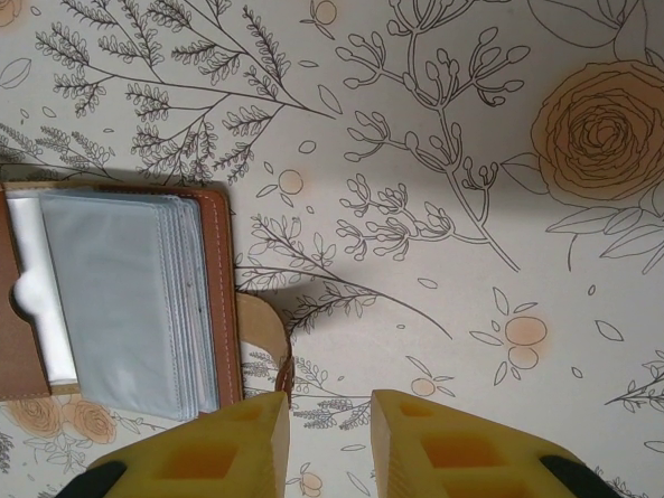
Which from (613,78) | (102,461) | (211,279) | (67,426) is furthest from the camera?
(67,426)

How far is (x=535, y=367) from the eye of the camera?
149mm

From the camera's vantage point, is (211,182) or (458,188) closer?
(458,188)

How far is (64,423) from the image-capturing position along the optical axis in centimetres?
23.2

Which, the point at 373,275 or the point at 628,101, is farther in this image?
the point at 373,275

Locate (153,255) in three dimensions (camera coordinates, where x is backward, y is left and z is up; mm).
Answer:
(-163, 67, -3)

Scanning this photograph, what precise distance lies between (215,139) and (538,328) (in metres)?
0.129

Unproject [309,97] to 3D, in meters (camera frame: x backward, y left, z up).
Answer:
(-0.143, 0.007, 0.050)

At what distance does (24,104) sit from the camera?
176 millimetres

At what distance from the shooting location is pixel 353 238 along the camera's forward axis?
6.05 inches

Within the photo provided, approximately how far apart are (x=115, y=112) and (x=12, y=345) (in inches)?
4.59

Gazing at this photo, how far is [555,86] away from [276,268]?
0.109 meters

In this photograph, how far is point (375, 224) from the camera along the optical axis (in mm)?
150

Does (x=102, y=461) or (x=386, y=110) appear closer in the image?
(x=102, y=461)

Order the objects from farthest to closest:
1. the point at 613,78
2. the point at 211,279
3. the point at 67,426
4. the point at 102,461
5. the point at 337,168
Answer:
the point at 67,426
the point at 211,279
the point at 337,168
the point at 613,78
the point at 102,461

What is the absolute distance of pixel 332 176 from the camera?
0.488ft

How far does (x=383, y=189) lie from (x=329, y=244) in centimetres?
2.8

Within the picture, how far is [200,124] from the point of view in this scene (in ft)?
0.513

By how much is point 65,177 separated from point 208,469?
158mm

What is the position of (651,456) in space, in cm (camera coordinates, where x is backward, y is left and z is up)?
(-14.7, -10.7, -6.9)

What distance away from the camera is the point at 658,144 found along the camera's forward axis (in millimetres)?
120

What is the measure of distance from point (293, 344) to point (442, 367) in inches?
2.26

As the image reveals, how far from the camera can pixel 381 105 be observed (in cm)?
13.7
